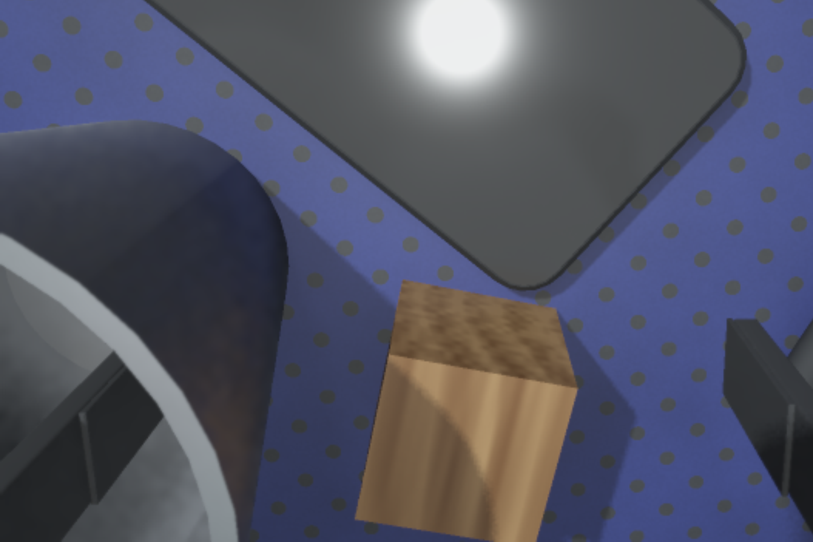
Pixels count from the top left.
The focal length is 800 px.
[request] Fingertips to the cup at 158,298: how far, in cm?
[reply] roughly 5.4 centimeters
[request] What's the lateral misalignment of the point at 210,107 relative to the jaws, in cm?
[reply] left 5.2 centimeters
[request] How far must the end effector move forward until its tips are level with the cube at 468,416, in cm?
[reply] roughly 1.4 centimeters
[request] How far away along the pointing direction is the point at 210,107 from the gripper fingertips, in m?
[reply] roughly 0.046 meters
